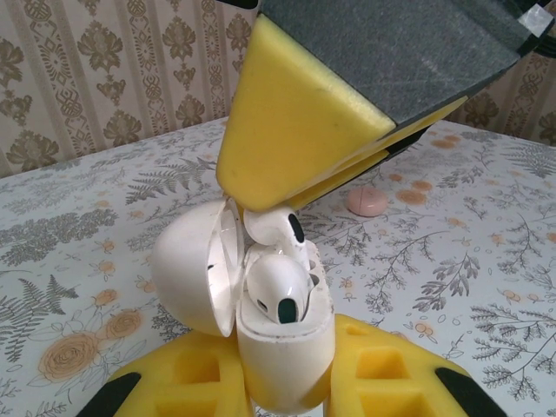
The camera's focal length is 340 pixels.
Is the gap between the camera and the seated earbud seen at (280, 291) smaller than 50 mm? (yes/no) no
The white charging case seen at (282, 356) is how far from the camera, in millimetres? approx. 60 mm
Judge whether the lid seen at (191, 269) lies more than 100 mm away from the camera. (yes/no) no
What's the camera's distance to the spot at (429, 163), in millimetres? approx. 536 mm
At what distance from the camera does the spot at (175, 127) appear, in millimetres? approx. 678 mm
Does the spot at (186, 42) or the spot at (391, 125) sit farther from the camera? the spot at (186, 42)
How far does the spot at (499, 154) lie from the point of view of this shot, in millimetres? approx. 568 mm
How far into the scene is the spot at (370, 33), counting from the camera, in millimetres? approx. 66 mm
